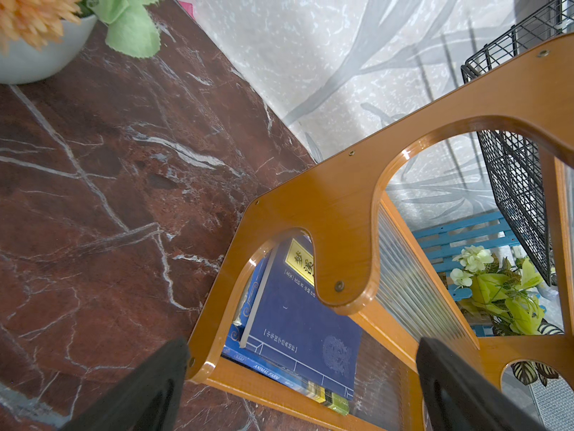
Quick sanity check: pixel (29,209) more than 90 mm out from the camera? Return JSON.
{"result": true}
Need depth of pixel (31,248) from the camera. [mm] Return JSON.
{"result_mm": 168}
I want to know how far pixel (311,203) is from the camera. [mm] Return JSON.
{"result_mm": 217}
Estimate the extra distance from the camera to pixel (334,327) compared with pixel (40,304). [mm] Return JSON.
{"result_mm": 139}
